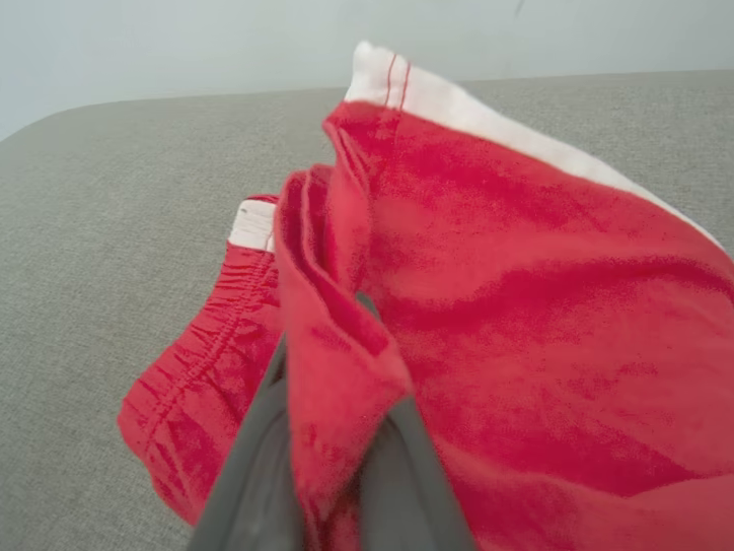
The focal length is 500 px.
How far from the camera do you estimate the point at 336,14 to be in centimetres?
50.7

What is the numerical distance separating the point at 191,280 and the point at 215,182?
8.5cm

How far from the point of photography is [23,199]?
0.355 m

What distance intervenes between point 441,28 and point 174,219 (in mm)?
340

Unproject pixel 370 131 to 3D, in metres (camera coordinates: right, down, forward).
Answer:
(0.001, -0.043, 0.148)

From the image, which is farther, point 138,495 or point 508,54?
point 508,54

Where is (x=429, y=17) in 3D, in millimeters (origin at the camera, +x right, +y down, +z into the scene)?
(60, -250, 478)

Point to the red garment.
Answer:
(534, 296)

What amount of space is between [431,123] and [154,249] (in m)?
0.183

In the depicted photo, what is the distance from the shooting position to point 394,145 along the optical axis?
0.489 feet

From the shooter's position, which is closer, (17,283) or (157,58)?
(17,283)

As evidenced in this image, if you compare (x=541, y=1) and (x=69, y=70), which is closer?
(x=541, y=1)

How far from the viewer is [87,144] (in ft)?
1.328

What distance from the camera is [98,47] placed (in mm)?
657

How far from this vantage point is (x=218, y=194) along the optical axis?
0.292 metres

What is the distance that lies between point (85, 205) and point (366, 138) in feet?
0.834

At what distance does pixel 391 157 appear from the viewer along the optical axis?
0.491 feet

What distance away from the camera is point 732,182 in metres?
0.220
